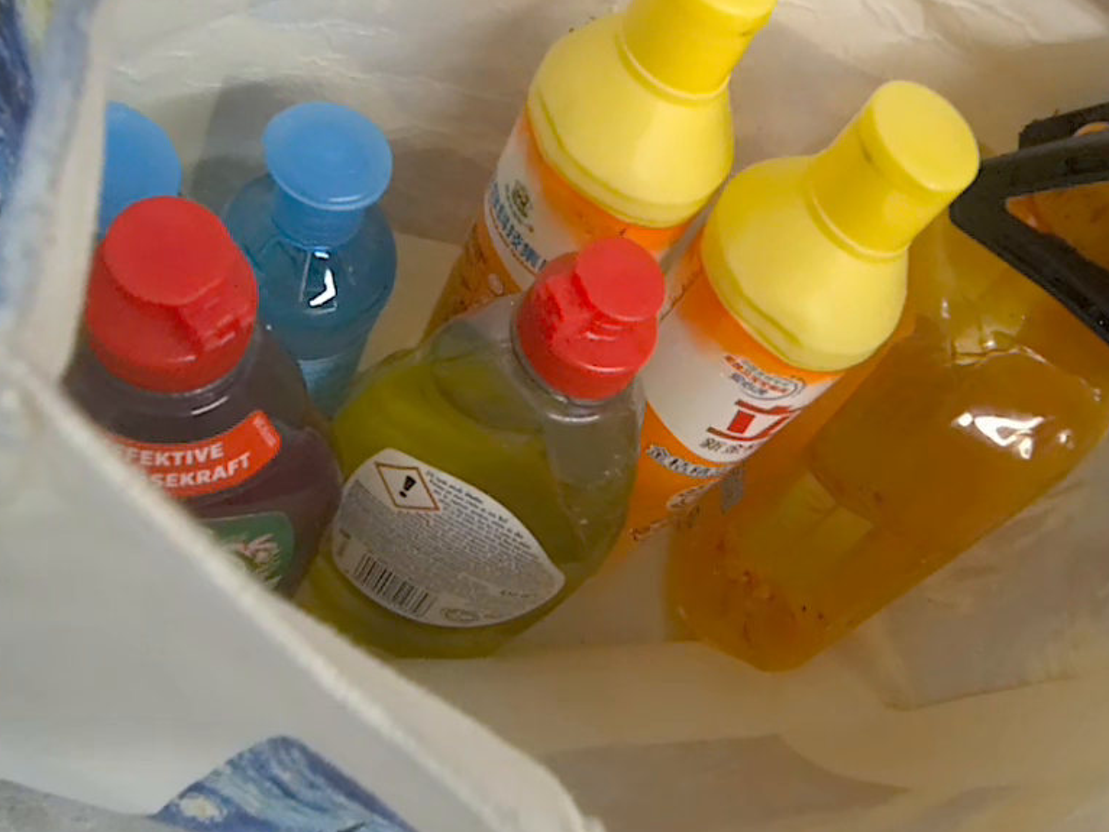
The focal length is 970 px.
I need to know which is nearer the camera, the orange dish soap bottle seen at (995,394) or the red cap seen at (589,316). Tell me briefly.
Answer: Closer: the red cap
Would you mind estimating how wide the red cap seen at (589,316) is, in cm? Tell me briefly.
Answer: roughly 2.9 centimetres
